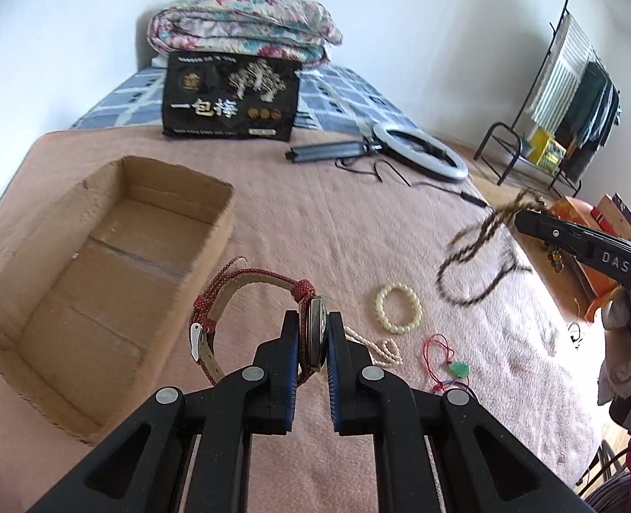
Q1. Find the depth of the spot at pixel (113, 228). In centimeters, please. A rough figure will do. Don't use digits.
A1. twenty-five centimetres

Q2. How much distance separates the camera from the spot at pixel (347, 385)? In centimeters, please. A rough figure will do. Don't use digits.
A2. seven centimetres

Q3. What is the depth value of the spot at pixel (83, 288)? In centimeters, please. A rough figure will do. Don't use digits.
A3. twenty centimetres

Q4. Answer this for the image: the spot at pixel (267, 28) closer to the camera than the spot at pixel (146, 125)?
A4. no

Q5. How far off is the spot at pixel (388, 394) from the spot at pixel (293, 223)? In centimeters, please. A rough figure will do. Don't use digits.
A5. twenty-nine centimetres

